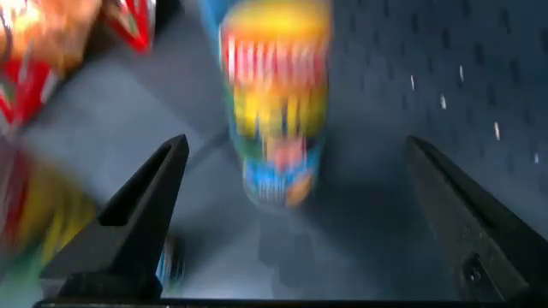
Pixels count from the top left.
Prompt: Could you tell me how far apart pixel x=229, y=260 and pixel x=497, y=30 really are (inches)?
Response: Best guess: 9.7 inches.

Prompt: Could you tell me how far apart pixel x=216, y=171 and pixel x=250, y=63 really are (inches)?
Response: Best guess: 6.7 inches.

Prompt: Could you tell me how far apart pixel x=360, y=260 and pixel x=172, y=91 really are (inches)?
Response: Best guess: 9.6 inches.

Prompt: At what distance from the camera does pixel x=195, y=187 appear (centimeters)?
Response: Roughly 24.8 centimeters from the viewpoint.

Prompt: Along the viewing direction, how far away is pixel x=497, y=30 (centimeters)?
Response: Pixel x=497, y=30 sits about 19.0 centimeters away.

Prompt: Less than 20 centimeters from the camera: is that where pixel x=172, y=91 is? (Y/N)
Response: N

